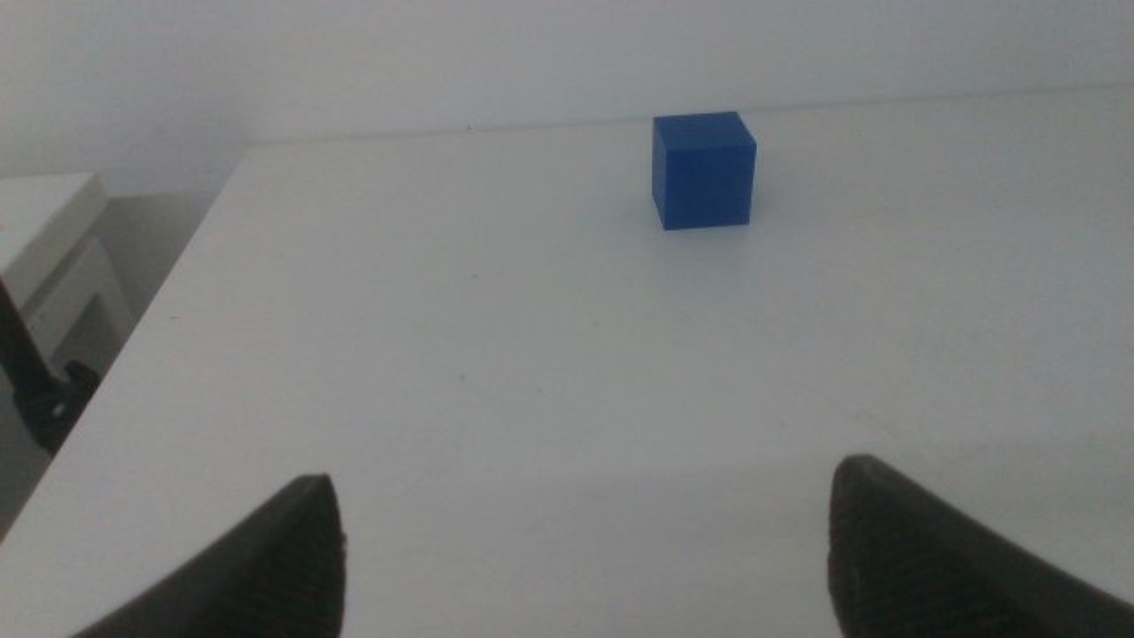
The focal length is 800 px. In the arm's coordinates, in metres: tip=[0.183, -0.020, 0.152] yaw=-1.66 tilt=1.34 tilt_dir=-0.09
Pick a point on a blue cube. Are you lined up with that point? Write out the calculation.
Blue cube: at (704, 172)
Going straight down, the gripper lands: below the picture
Error right in the picture ≈ 0.074 m
Error up in the picture ≈ 0.330 m
Picture right, in the arm's axes = (cos(yaw), sin(yaw)) = (cos(-1.66), sin(-1.66)) = (-0.089, -0.996)
Picture up, in the arm's axes = (-sin(yaw), cos(yaw)) = (0.996, -0.089)
Move = error right * picture right + error up * picture up = 0.074 * (-0.089, -0.996) + 0.330 * (0.996, -0.089) = (0.322, -0.103) m
Target = tip + move = (0.183, -0.020) + (0.322, -0.103) = (0.505, -0.123) m
Length of the move = sqrt(0.322^2 + (-0.103)^2) = 0.338 m
Lined up (within 0.02 m)? 0.338 >= 0.02, so no
